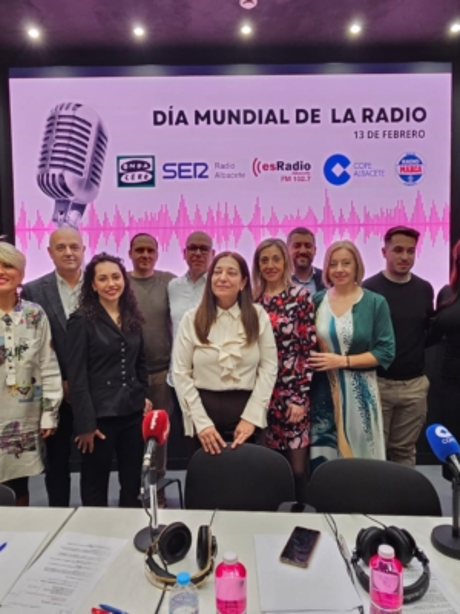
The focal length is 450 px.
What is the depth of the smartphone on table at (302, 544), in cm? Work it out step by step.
Edges: (306, 528), (292, 565)
Real size ≈ 12.4 cm
Apparent size = sqrt((306 - 292)^2 + (565 - 528)^2) = 40 px
Depth = focal length * real size / apparent size = 450 * 12.4 / 40 = 139.5 cm
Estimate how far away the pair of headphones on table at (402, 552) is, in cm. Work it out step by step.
Edges: (350, 562), (428, 562)
Real size ≈ 22.2 cm
Apparent size = 428 - 350 = 78 px
Depth = focal length * real size / apparent size = 450 * 22.2 / 78 = 128.1 cm
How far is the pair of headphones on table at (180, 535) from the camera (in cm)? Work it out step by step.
Edges: (146, 552), (217, 551)
Real size ≈ 20.5 cm
Apparent size = sqrt((217 - 146)^2 + (552 - 551)^2) = 71 px
Depth = focal length * real size / apparent size = 450 * 20.5 / 71 = 129.9 cm
